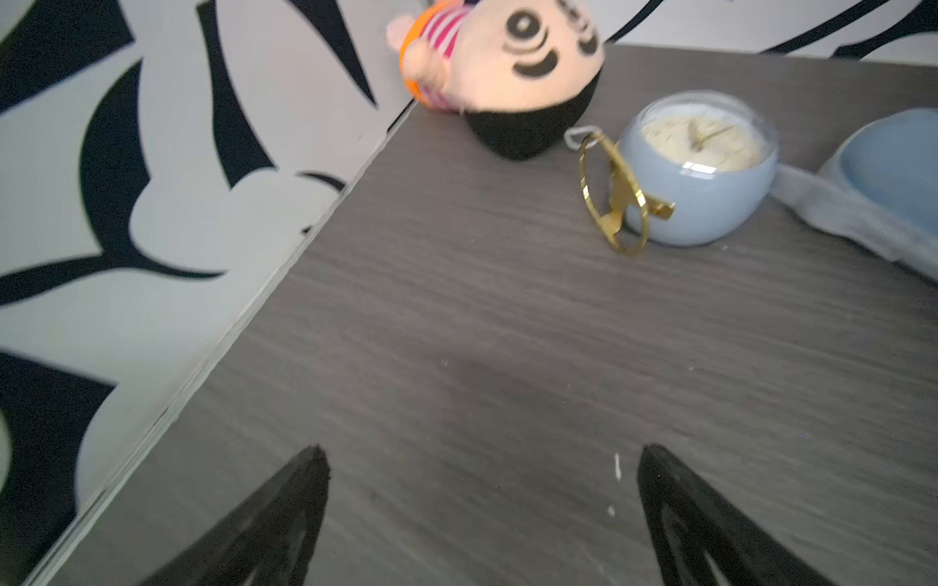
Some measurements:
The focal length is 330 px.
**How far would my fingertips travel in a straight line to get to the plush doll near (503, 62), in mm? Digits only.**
222

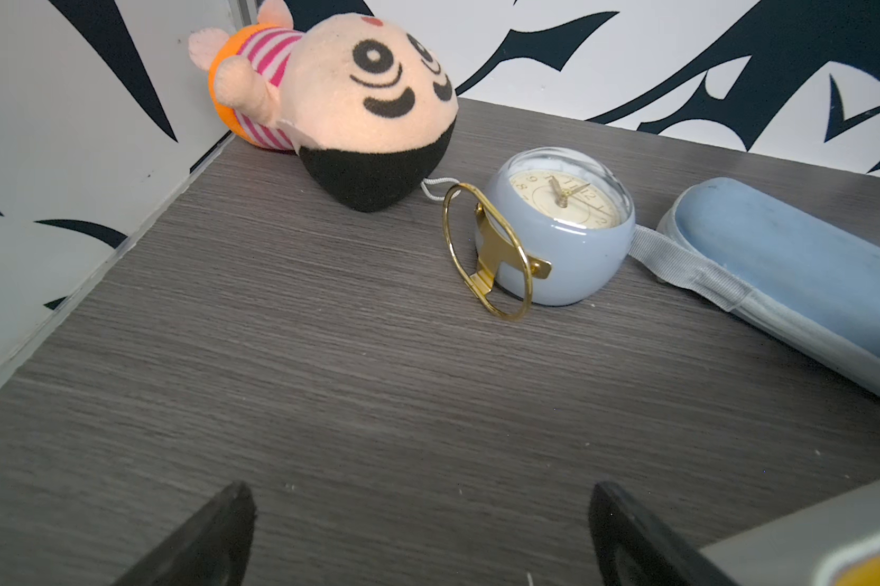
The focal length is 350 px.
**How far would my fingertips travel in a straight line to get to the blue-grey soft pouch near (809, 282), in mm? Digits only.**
240

